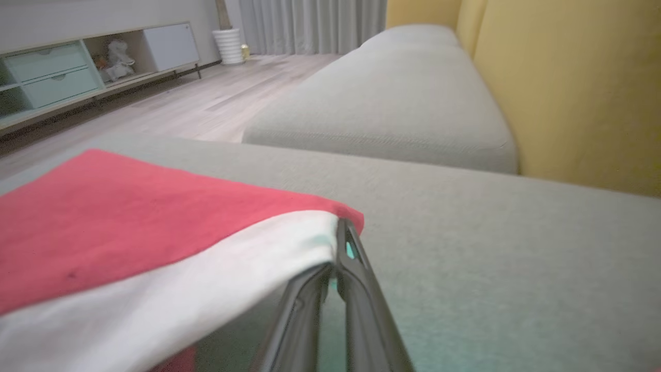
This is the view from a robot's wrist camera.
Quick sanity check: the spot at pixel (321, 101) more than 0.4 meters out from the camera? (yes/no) yes
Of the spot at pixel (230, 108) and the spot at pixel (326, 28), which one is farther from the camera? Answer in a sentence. Comparing the spot at pixel (230, 108) and the spot at pixel (326, 28), the more distant object is the spot at pixel (326, 28).
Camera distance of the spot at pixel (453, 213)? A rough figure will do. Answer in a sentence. From where the picture was taken, the spot at pixel (453, 213) is about 0.22 meters away.
